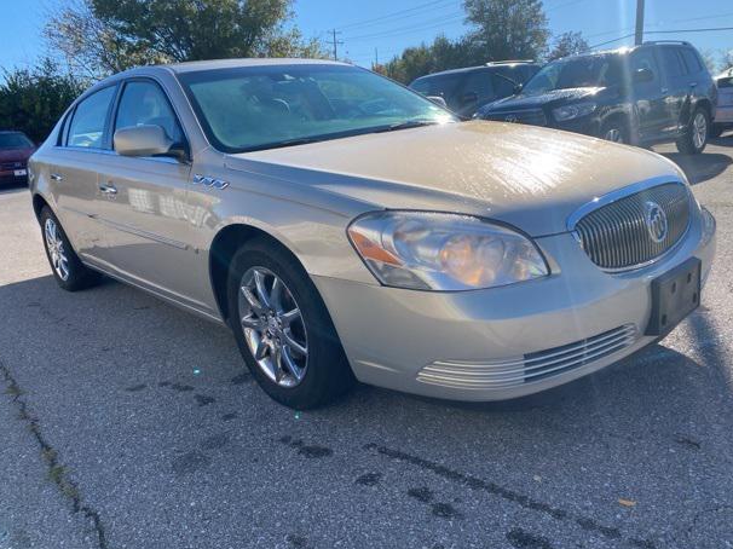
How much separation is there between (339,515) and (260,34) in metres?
27.2

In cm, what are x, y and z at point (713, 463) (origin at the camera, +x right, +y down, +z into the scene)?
(122, 67, 234)

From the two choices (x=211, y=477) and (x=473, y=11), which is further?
(x=473, y=11)

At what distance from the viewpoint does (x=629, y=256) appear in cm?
250

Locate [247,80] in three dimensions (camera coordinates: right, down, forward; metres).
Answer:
(-0.68, -1.10, 3.76)

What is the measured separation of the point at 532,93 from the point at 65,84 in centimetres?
2359

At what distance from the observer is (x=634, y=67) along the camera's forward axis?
8.92 m

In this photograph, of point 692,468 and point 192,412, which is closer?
point 692,468

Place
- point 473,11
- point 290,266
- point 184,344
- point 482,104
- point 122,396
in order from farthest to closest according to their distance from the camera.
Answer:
point 473,11, point 482,104, point 184,344, point 122,396, point 290,266

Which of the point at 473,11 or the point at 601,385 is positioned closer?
the point at 601,385

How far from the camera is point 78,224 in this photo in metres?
4.79

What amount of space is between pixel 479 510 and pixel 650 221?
51.1 inches

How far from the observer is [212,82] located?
368 centimetres

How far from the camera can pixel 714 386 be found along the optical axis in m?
2.89

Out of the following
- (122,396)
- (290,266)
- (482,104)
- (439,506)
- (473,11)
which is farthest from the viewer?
(473,11)

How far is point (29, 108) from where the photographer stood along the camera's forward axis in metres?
25.3

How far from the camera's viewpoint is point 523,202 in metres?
2.37

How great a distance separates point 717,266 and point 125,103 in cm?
410

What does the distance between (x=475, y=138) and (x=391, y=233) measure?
118 centimetres

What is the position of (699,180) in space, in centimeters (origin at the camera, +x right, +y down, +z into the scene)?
(406, -114, 806)

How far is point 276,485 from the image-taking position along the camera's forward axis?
2491 millimetres

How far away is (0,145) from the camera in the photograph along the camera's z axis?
55.7 ft

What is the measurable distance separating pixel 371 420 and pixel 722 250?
3.41 metres
